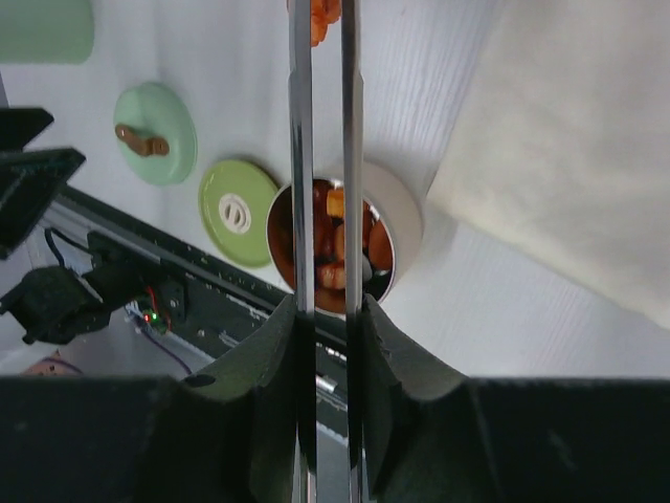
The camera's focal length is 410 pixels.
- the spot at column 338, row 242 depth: 34.8 cm
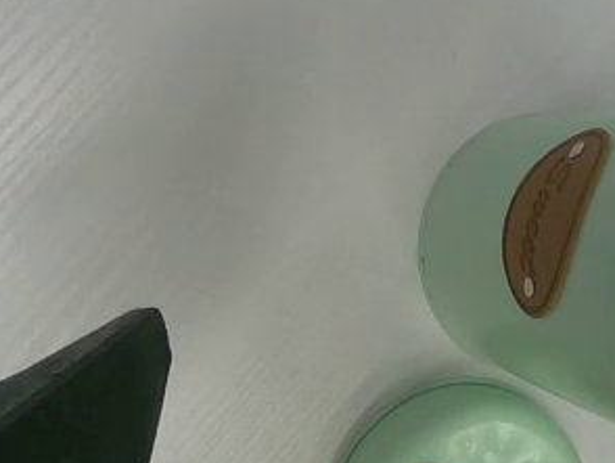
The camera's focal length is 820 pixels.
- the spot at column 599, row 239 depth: 20.2 cm
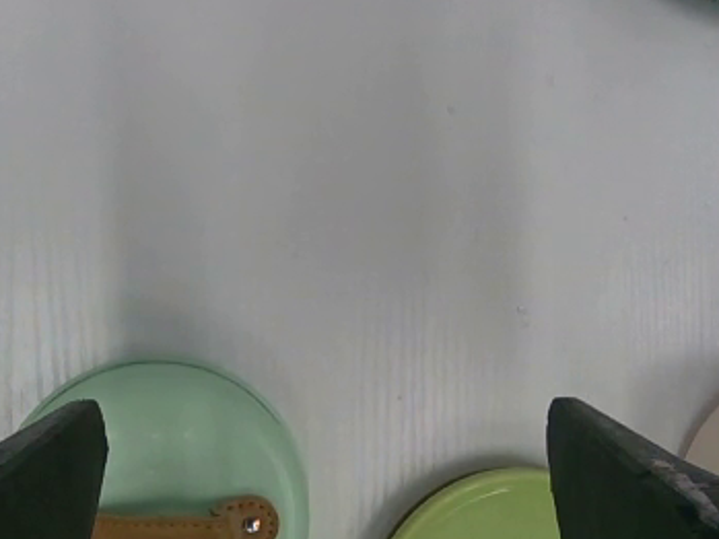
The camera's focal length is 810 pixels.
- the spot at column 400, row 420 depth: 30.1 cm
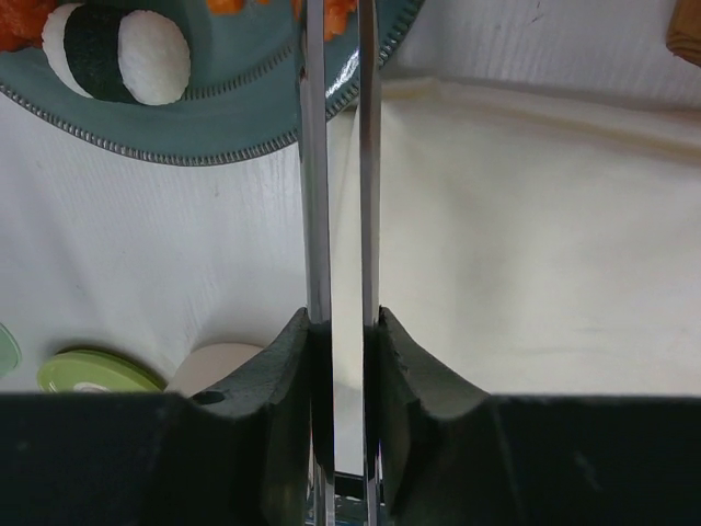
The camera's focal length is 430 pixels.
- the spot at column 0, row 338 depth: 32.9 cm
